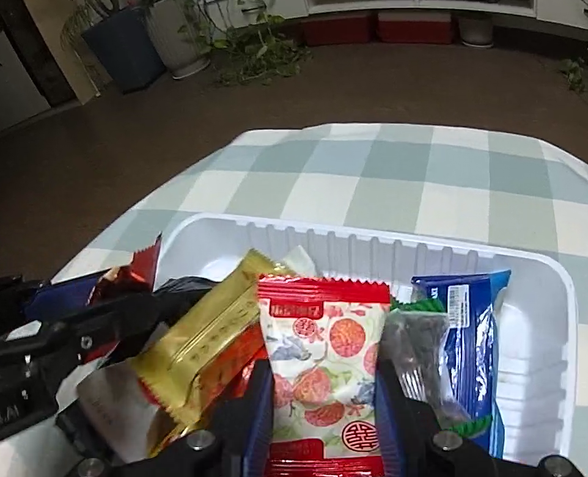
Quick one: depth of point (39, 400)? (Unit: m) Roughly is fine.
0.10 metres.
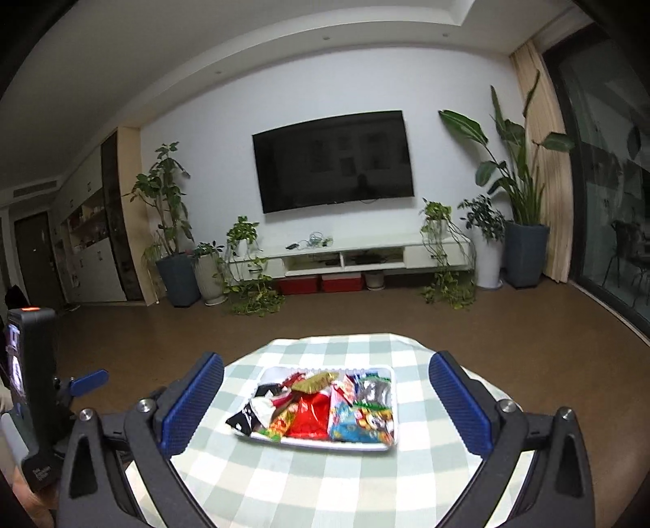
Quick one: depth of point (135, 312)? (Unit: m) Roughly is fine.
2.28 metres.
